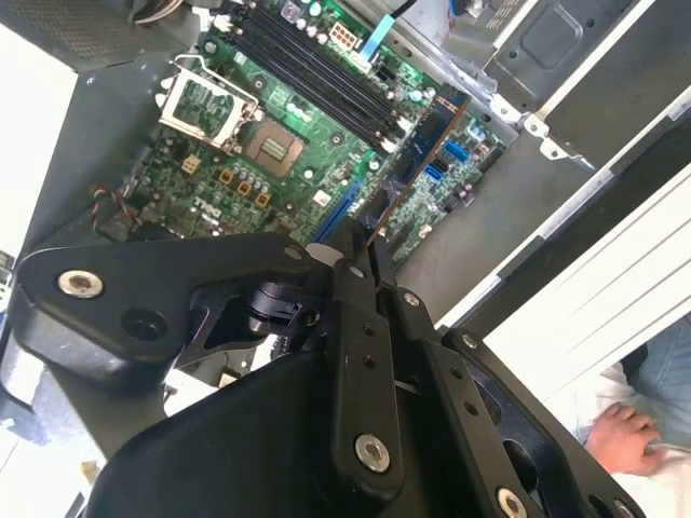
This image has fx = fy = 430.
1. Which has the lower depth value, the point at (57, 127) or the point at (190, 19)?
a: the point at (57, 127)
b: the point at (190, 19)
a
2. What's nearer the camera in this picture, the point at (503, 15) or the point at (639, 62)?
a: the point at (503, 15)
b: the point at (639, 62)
a
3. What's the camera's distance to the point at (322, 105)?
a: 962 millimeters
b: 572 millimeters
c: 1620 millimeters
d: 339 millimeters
d
